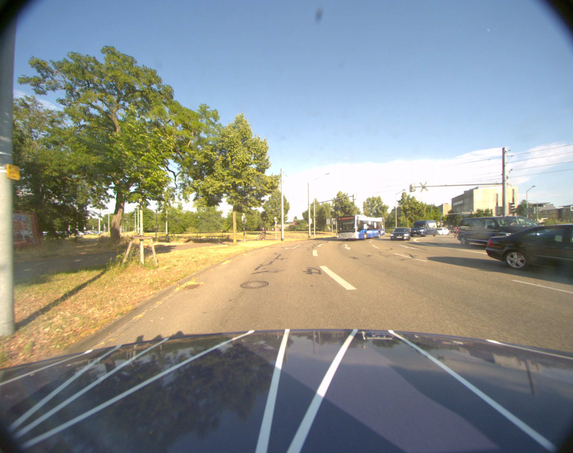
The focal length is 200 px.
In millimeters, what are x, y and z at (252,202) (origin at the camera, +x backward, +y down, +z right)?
(-17689, -2312, -3069)

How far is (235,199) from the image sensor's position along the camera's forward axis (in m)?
15.5

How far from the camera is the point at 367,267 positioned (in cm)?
841

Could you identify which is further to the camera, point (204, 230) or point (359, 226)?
point (204, 230)

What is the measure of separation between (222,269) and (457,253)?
13.0 m

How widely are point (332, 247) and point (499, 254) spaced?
11.4 m

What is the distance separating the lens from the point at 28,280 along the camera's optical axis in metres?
6.44

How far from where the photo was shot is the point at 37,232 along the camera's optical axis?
11.8 m

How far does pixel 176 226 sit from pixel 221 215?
12.6m

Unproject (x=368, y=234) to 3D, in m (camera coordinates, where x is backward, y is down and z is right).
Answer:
(-24.97, 0.73, 10.00)

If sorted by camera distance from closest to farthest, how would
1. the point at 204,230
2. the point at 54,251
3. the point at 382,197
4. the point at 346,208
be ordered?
the point at 54,251
the point at 346,208
the point at 382,197
the point at 204,230

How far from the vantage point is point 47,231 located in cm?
1800

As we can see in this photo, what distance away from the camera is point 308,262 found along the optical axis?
32.0 ft

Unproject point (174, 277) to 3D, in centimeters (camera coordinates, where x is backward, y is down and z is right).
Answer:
(-650, 158, -366)

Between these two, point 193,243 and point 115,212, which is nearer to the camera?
point 115,212

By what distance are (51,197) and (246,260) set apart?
19294 mm

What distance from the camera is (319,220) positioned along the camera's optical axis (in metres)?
46.8

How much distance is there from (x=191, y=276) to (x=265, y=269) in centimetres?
276

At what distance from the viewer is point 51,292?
5.21 metres

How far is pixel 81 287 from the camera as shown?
18.3ft

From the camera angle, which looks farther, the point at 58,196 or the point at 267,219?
the point at 267,219

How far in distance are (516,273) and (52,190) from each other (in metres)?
28.1

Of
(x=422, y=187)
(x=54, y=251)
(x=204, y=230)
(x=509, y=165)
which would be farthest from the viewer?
(x=204, y=230)
